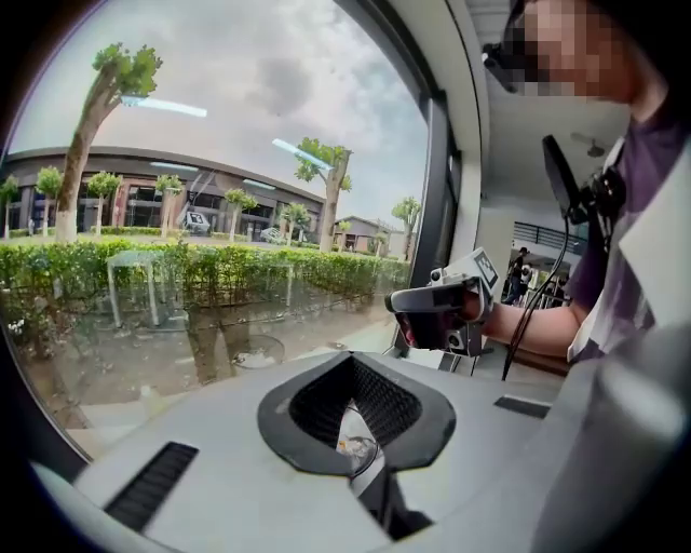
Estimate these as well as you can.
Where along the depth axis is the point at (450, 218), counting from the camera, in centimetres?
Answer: It's roughly 141.1 centimetres from the lens.
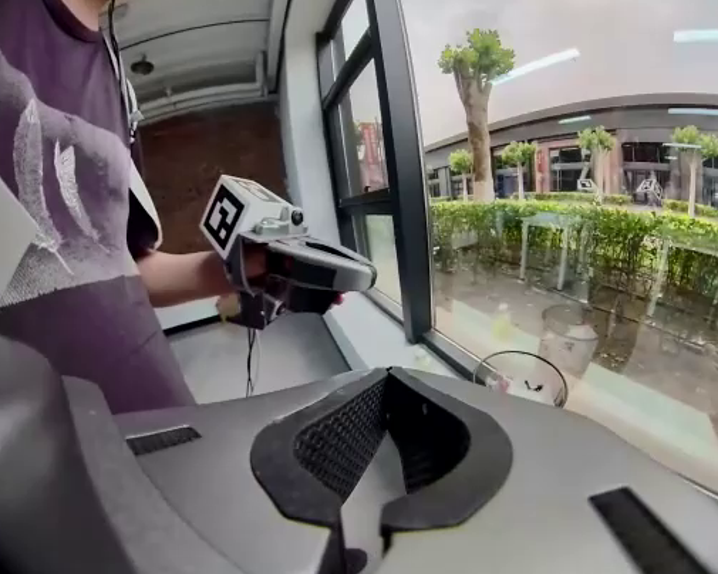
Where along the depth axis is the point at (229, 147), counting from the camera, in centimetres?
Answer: It's roughly 176.8 centimetres from the lens.
